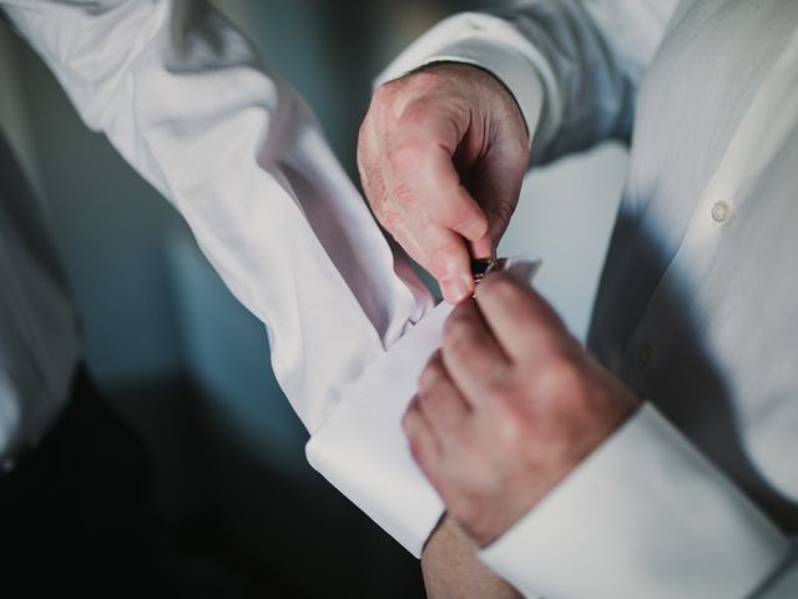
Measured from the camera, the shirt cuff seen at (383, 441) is 0.464 metres away.
